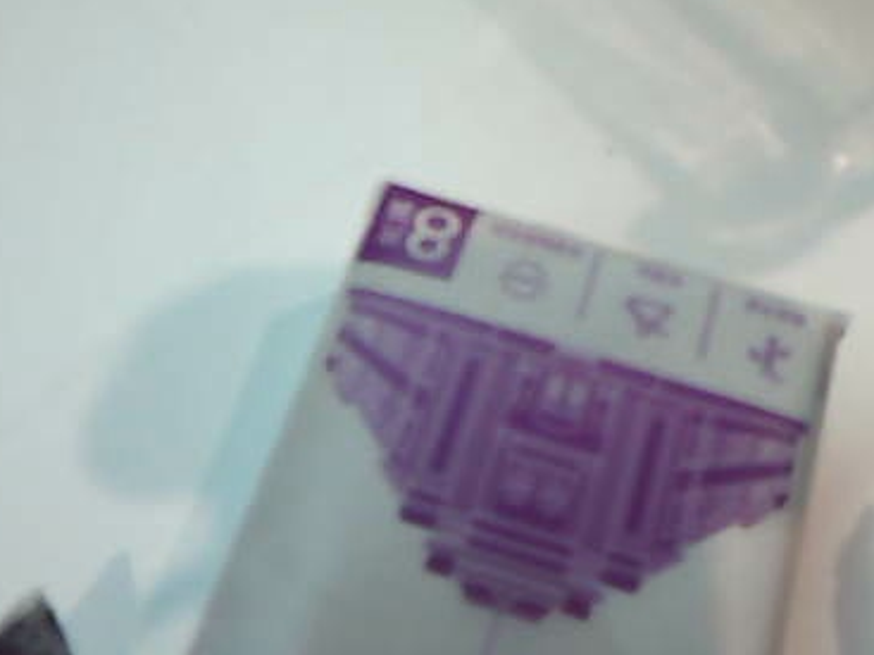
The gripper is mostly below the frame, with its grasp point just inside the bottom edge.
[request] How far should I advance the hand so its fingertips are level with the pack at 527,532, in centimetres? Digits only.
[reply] 0.9
